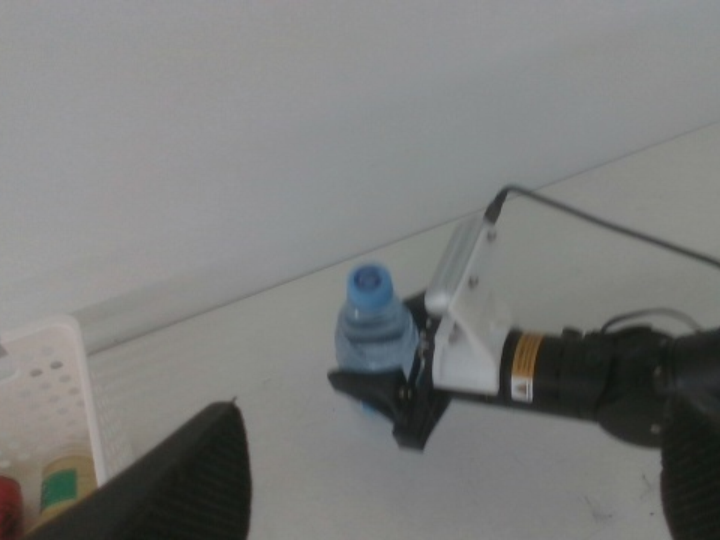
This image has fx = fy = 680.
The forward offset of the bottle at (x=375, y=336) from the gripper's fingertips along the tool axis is 32.9 centimetres.
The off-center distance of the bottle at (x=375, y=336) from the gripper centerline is 4.4 centimetres left.
